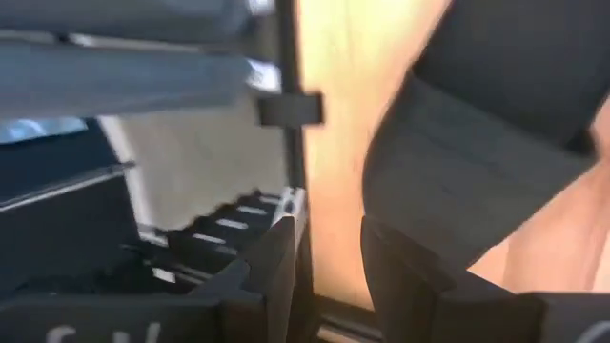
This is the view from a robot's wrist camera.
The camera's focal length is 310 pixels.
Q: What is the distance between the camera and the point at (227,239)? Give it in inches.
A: 15.3 inches
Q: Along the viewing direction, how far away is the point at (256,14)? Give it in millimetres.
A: 236 millimetres
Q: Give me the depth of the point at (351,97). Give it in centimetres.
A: 22.1 centimetres
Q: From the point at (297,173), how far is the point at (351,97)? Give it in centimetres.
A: 7.9 centimetres
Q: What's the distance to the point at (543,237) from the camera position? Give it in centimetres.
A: 19.0 centimetres
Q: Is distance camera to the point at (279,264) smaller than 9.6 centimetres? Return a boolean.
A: true
